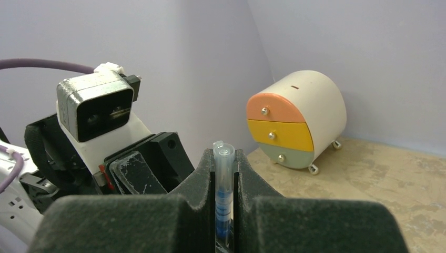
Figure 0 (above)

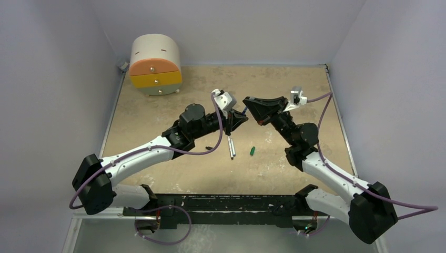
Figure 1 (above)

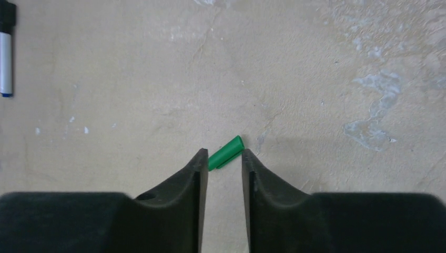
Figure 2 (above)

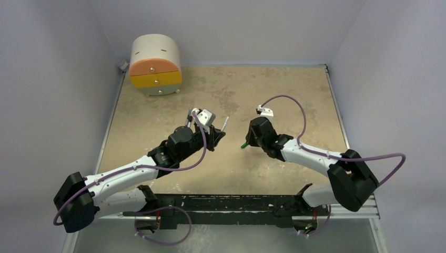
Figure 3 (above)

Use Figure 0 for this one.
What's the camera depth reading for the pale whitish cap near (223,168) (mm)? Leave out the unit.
114
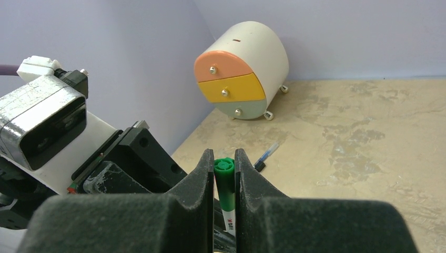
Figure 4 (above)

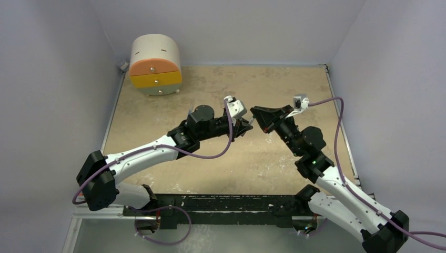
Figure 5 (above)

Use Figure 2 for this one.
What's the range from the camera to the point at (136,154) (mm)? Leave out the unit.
229
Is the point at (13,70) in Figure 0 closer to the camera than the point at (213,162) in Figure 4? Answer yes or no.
No.
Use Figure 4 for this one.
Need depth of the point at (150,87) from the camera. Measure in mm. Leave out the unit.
781
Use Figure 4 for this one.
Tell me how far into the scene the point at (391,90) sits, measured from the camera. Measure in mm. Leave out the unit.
527
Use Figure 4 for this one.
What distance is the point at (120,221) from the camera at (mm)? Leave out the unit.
32
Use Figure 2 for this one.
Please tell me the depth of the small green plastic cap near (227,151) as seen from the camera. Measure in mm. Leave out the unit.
197
